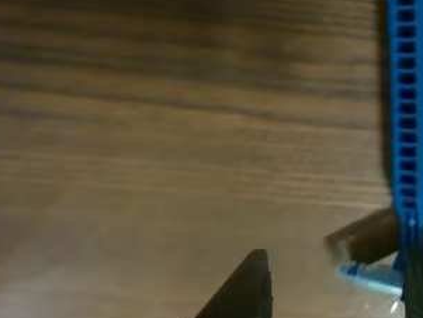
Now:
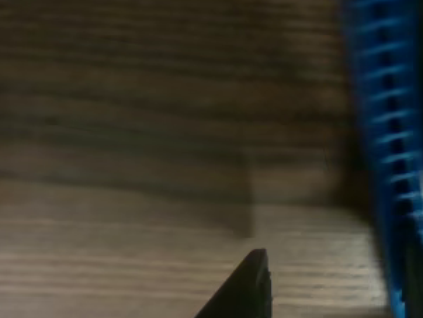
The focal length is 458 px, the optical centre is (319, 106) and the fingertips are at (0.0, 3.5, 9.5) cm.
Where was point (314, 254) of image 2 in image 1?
[360, 167]
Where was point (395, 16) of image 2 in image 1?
out of view
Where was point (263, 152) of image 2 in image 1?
[325, 86]
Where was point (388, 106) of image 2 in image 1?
[407, 48]
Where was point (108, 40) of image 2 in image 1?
[227, 5]
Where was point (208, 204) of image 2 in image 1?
[285, 125]
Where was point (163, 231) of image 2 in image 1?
[252, 145]
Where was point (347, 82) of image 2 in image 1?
[384, 37]
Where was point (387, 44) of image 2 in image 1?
[407, 5]
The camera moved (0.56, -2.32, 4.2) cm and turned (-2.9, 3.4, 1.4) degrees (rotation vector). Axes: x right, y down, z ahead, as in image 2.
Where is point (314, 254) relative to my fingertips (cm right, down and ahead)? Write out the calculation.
Match in image 1: (360, 167)
Lens distortion: small
With the camera's turn undone = (360, 167) rotated by (2.9, -3.4, -1.4) degrees = (334, 143)
Disparity in y = 143 - 254 = -111 px
Pixels from centre = 143 - 106 = 37 px
Depth = (focal length · move down - pixels from centre · move ahead) / disparity = (458 · (-2.32) - 37 · 4.2) / (-111) = (-1062.56 - 155.4) / (-111) = -1217.96 / (-111) = 11.0 cm
Right of the camera = (x - centre x) · depth / focal length = (314 - 319) · 11.0 / 458 = -0.1 cm
Down from the camera = (y - centre y) · depth / focal length = (254 - 106) · 11.0 / 458 = 3.6 cm
From the fingertips = (right, down, depth) - fingertips = (-0.1, 3.6, 11.0) - (0.0, 3.5, 9.5) = (-0.1, 0.1, 1.5) cm
Between the fingers? maybe
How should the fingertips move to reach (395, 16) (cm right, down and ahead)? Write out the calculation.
Match in image 1: out of view, so can't triangulate
Depth ≈ 9.0 cm
Right of the camera = (x - centre x) · depth / focal length = (395 - 319) · 9.0 / 458 = 1.5 cm
Down from the camera = (y - centre y) · depth / focal length = (16 - 106) · 9.0 / 458 = -1.8 cm
From the fingertips = (right, down, depth) - fingertips = (1.5, -1.8, 9.0) - (0.0, 3.5, 9.5) = (1.5, -5.3, -0.5) cm
Between the fingers? no
